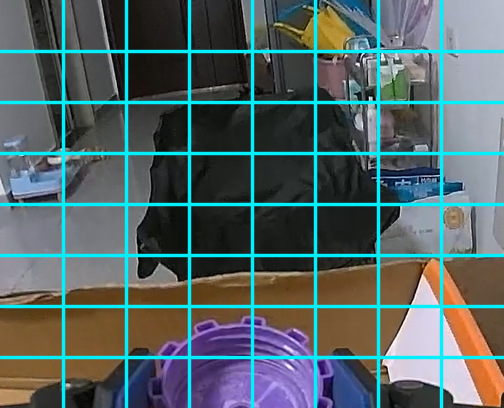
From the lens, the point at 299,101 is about 1.3 metres away.
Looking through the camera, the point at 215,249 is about 1.2 metres away.
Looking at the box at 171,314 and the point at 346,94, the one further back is the point at 346,94.
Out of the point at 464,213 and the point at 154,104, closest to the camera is the point at 464,213.
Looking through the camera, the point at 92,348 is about 0.3 metres away.
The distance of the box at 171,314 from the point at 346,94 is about 1.8 metres.
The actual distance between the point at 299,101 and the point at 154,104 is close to 3.1 metres.
